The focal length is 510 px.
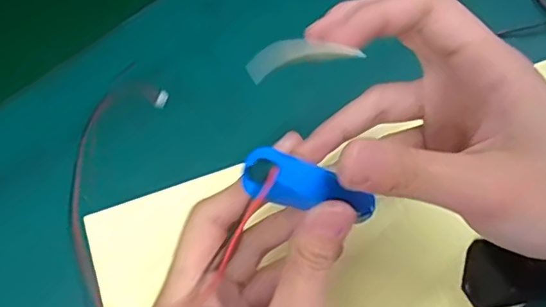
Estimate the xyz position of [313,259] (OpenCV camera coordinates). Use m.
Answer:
(0.015, 0.039, 0.190)

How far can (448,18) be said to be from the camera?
189 millimetres

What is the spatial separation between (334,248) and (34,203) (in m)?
0.218

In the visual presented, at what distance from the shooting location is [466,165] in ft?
0.598

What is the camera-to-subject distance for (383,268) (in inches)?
11.65

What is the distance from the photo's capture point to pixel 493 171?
182 millimetres

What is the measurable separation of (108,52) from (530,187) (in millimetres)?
260

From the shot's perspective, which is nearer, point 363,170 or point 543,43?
point 363,170

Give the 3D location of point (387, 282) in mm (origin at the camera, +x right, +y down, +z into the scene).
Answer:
(66, 74, 294)

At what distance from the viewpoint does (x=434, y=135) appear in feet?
0.745

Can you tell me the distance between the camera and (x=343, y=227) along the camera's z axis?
0.190 m

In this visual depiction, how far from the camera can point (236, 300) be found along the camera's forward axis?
21.9 cm

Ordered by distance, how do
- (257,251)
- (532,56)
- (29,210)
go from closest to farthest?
1. (257,251)
2. (29,210)
3. (532,56)

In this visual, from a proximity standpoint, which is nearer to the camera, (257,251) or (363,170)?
(363,170)

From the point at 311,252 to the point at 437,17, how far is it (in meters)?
0.099

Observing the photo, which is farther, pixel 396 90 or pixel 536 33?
pixel 536 33

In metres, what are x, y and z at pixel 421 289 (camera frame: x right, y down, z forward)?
(0.084, 0.077, 0.292)

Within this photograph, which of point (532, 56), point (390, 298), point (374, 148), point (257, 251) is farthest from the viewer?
point (532, 56)

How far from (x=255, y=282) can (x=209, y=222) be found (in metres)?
0.048

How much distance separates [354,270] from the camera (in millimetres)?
295

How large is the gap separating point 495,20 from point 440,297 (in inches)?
7.91

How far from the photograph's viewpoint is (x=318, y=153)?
21.5 centimetres

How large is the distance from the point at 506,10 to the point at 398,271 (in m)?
0.202
